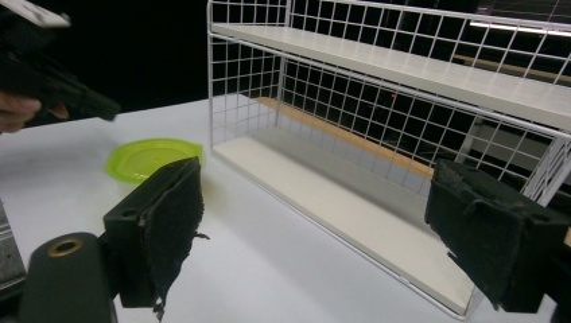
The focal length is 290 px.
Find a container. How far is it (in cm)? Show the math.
Position in the image: (151, 158)
Edge pixels: (105, 172), (196, 143)
Apparent size = √((196 - 105)² + (172 - 143)²) = 96 px
Actual size ≈ 10.8 cm
Distance = focal length · actual size / apparent size = 290 · 10.8 / 96 = 32.6 cm
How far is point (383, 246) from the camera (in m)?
0.324
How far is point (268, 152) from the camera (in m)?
0.484
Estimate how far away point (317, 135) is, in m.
0.602
